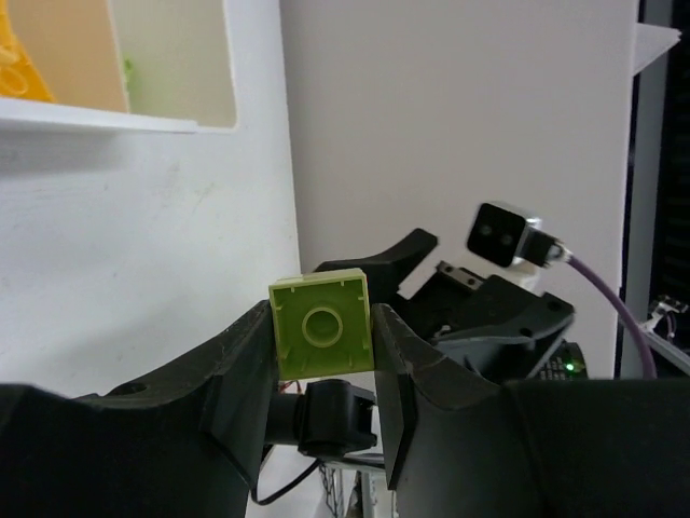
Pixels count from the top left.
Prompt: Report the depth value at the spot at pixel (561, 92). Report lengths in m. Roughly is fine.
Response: It's about 0.66 m away.

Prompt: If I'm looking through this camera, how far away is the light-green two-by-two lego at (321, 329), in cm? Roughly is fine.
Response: Its depth is about 14 cm.

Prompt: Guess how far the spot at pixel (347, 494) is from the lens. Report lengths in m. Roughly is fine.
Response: The camera is 1.12 m from the spot at pixel (347, 494).

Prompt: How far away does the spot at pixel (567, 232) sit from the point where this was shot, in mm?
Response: About 703 mm.

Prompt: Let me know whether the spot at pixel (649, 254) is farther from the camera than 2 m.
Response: Yes

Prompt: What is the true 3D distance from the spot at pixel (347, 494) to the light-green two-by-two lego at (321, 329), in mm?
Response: I'd say 1142 mm.

